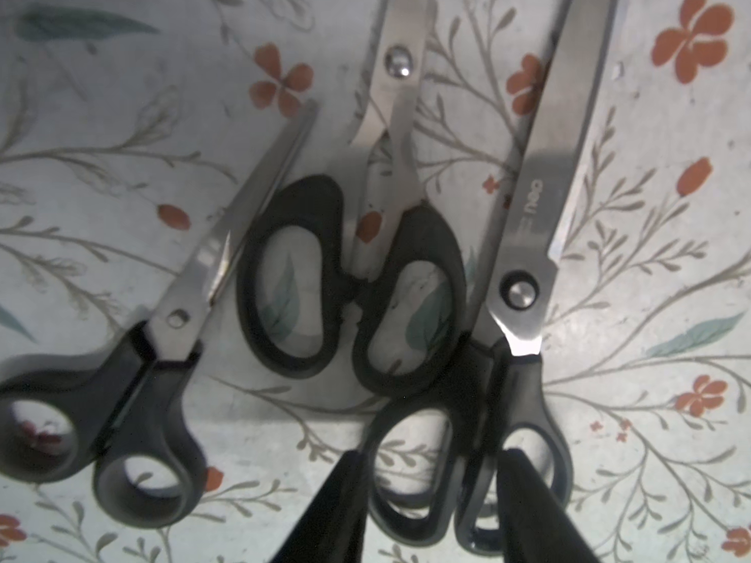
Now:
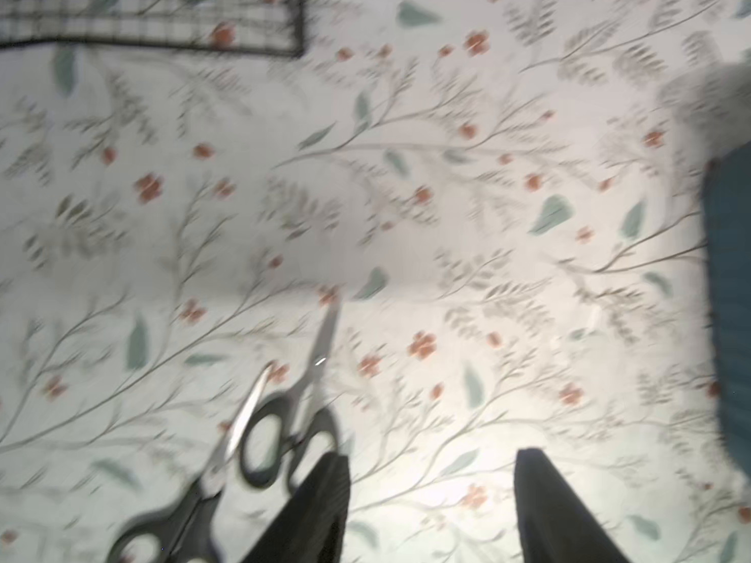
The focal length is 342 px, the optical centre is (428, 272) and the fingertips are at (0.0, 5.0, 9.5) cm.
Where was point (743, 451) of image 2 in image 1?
out of view
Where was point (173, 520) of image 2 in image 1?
[96, 386]
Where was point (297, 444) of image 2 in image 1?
[366, 285]
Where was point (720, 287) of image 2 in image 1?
out of view
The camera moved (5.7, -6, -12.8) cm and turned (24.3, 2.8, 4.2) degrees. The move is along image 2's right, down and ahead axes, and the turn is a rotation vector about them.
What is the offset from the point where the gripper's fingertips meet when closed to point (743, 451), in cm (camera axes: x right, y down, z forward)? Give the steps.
Match in image 1: out of view, so can't triangulate
Depth ≈ 21.3 cm
Right of the camera ≈ 19.7 cm
Down from the camera ≈ 10.5 cm
Offset = (right, down, depth) − fingertips = (19.7, 10.5, 21.3) − (0.0, 5.0, 9.5) = (19.7, 5.5, 11.8) cm
Between the fingers? no
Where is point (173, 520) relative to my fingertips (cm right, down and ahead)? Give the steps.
Match in image 1: (96, 386)
Lens distortion: small
Corrected for the turn = (96, 386) rotated by (-24.3, -2.8, -4.2) degrees = (-38, 644)
Parallax in x = -38 − 173 = -211 px
Pixels from centre = -38 − 428 = -466 px
Depth = (focal length × move right − pixels from centre × move ahead) ÷ parallax = (342 × 5.7 − (-466) × (-12.8)) ÷ (-211) = (1949.4 − 5964.8) ÷ (-211) = -4015.4 ÷ (-211) = 19.0 cm
Right of the camera ≈ -14.2 cm
Down from the camera ≈ 12.9 cm
Offset = (right, down, depth) − fingertips = (-14.2, 12.9, 19.0) − (0.0, 5.0, 9.5) = (-14.2, 7.9, 9.5) cm
Between the fingers? no
